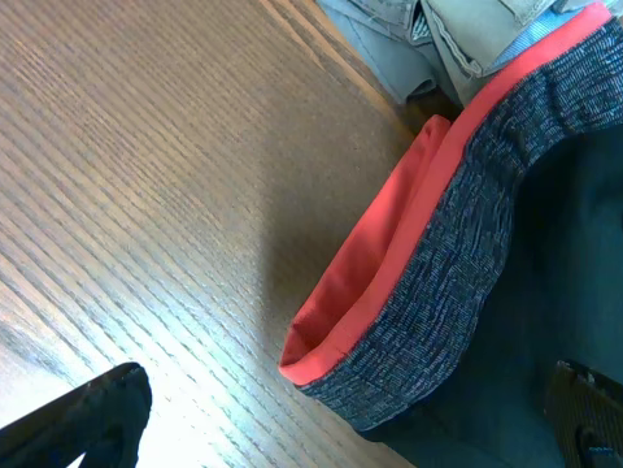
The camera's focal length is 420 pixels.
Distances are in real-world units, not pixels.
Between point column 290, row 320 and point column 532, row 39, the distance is 160 mm.
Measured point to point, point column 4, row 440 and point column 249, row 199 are 150 mm apart.
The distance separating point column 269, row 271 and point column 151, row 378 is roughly 71 mm.
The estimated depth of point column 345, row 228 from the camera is 208 mm.
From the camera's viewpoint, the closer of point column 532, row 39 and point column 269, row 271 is point column 532, row 39.
